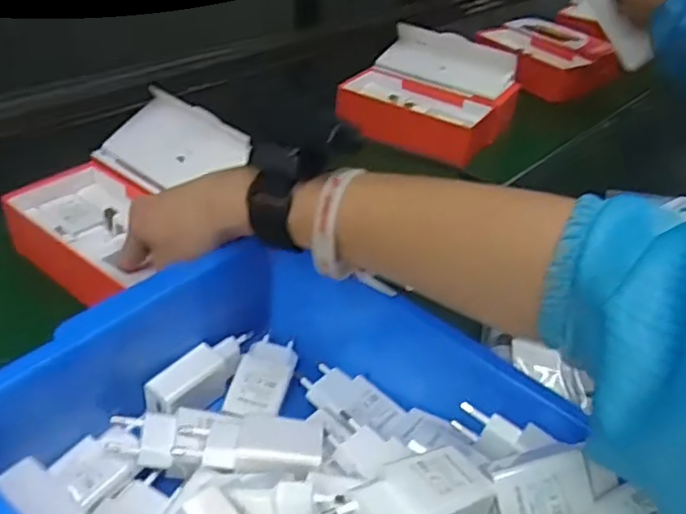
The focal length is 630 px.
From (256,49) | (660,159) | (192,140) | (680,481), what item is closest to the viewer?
(680,481)

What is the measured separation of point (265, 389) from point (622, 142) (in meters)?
0.72

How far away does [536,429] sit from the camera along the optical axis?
347mm

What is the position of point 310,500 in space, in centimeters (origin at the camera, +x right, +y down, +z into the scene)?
(-1.5, 11.6, 30.2)

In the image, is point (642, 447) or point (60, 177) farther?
point (60, 177)

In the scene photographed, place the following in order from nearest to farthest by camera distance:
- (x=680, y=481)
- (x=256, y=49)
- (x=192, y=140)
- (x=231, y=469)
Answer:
(x=680, y=481)
(x=231, y=469)
(x=192, y=140)
(x=256, y=49)

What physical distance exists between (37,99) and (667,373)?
764 millimetres

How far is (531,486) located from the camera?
11.91 inches

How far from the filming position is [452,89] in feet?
2.64

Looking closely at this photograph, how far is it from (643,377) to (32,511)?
0.28m

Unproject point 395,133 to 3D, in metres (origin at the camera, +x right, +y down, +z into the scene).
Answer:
(0.065, -0.153, 0.786)

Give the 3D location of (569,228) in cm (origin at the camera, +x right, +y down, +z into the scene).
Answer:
(10.4, -1.3, 29.0)

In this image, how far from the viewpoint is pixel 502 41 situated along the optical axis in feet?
3.39

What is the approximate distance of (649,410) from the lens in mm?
233

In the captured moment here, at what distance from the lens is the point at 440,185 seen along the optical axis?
0.34 meters

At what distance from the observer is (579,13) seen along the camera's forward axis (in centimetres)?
111.8

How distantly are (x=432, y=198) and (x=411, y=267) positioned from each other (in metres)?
0.04

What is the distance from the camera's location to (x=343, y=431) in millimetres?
394

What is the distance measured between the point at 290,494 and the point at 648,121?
2.549 feet

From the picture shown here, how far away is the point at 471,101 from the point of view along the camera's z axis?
78.3cm

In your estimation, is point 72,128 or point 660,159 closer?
point 72,128

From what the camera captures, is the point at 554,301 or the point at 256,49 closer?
the point at 554,301

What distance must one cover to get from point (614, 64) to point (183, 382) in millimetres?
833
